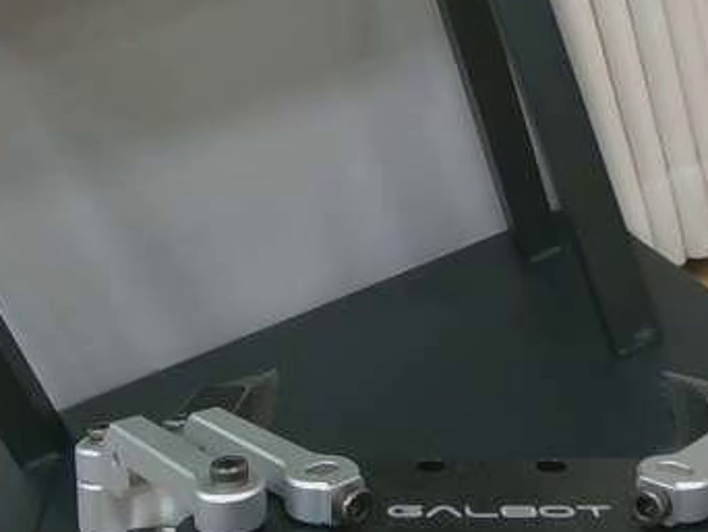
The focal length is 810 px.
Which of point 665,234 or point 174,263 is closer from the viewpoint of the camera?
point 665,234

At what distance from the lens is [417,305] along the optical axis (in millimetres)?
828

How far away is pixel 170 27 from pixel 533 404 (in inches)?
19.85

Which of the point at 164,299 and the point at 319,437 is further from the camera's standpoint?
the point at 164,299

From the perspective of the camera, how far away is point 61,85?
808 millimetres

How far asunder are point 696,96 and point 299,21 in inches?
16.10

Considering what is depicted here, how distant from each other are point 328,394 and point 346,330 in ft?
0.342

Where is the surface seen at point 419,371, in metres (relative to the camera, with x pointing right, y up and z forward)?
(0.058, -0.092, 0.718)

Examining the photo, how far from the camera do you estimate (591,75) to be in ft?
2.441

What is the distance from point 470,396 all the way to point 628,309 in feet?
0.473

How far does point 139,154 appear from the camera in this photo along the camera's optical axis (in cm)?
84.6

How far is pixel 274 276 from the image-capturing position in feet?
3.018

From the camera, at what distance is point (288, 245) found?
2.989 ft

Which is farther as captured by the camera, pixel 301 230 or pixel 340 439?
pixel 301 230

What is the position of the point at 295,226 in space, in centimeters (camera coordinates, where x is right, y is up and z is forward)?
(-6.4, 4.4, 90.5)

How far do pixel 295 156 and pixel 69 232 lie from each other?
0.796ft

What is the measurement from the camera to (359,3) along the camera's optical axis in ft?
2.730

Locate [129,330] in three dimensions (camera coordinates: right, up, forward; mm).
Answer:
(-240, -68, 908)

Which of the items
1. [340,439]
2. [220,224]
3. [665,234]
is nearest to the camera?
[340,439]

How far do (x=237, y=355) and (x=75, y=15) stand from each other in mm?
373

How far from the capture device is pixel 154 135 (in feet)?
2.761

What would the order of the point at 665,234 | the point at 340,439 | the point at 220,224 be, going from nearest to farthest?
the point at 340,439 < the point at 665,234 < the point at 220,224

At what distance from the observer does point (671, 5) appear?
0.732 metres
